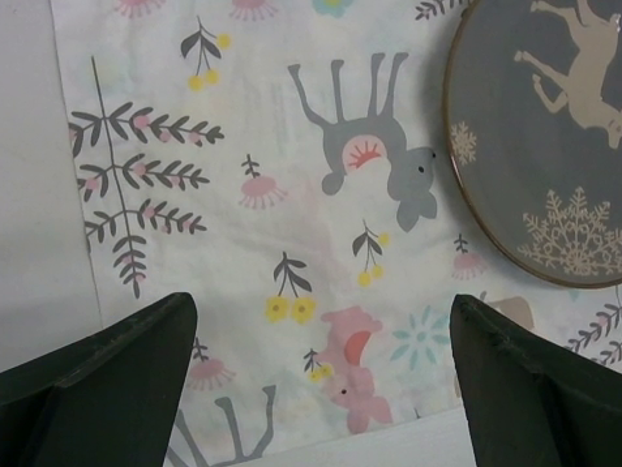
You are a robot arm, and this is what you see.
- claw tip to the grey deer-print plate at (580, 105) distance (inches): 10.4
